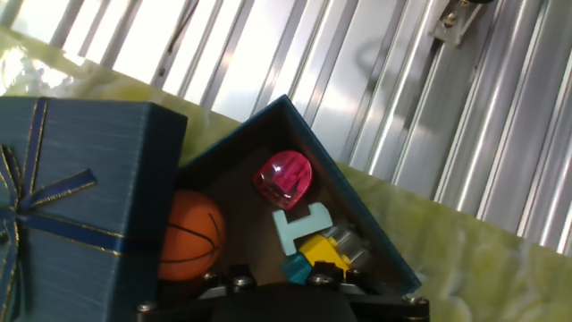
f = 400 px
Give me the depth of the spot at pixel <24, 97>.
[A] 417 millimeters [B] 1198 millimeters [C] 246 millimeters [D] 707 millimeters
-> [C]
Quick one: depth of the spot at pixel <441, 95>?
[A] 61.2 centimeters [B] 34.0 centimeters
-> [B]
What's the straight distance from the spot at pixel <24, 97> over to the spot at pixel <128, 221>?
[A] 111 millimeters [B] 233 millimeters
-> [A]
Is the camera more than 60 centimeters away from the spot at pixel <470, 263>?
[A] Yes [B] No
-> [B]
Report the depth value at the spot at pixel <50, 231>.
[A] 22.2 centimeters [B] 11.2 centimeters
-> [A]
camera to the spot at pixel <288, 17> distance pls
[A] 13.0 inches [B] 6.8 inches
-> [A]
